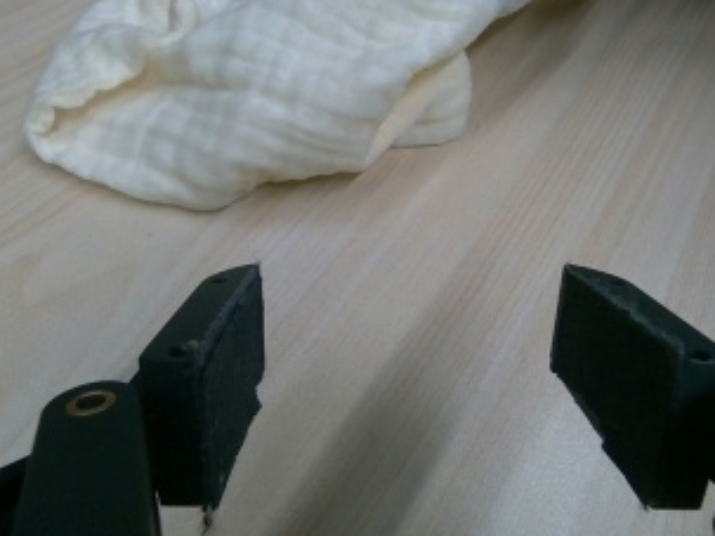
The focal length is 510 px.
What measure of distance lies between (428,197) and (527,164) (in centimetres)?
4.0

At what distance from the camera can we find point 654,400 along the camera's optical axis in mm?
71

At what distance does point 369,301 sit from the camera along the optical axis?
14.6 centimetres

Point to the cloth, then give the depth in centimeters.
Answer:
[256, 93], 14.3 centimeters

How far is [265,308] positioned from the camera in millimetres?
141

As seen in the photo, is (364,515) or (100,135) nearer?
(364,515)

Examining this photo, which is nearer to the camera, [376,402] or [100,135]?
[376,402]

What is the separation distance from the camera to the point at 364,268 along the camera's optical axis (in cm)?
15.0

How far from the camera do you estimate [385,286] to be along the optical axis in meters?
0.148

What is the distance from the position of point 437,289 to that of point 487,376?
28 mm

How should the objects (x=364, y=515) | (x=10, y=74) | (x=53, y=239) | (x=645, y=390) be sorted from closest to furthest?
(x=645, y=390)
(x=364, y=515)
(x=53, y=239)
(x=10, y=74)

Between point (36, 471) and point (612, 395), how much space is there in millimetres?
79

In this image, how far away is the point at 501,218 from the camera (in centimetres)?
16.5

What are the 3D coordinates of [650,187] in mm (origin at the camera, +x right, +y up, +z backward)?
(104, 29, -179)

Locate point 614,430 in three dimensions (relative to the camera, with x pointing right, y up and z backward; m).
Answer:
(0.041, -0.026, -0.080)

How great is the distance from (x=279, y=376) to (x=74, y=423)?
0.073 metres

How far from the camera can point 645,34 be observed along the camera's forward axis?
0.222 m

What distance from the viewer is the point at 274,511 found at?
118 millimetres
